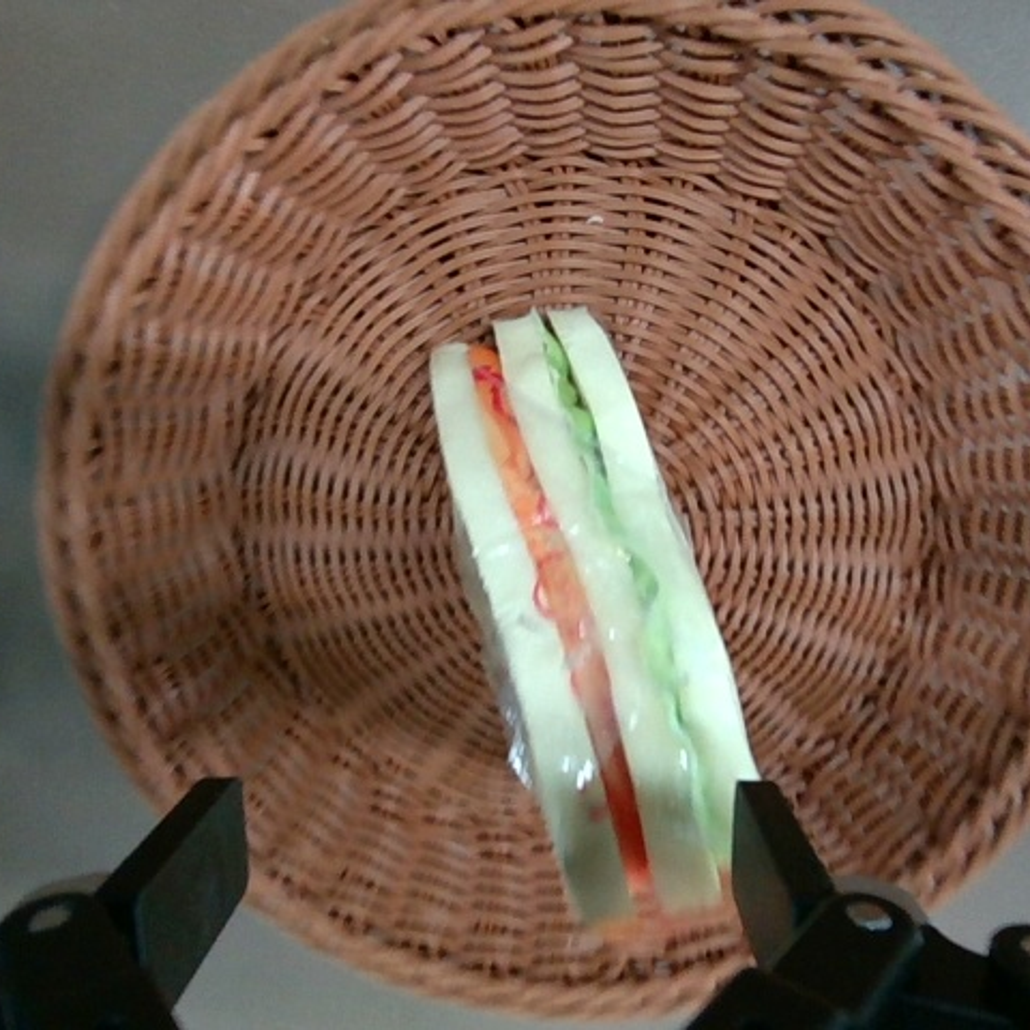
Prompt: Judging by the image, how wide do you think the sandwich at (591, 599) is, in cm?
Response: ~4.8 cm.

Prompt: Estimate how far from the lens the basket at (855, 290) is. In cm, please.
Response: ~23.9 cm.

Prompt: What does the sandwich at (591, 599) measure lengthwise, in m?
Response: ~0.148 m.

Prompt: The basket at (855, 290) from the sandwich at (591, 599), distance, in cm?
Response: ~12.7 cm.

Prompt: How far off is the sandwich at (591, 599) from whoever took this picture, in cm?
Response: ~18.6 cm.

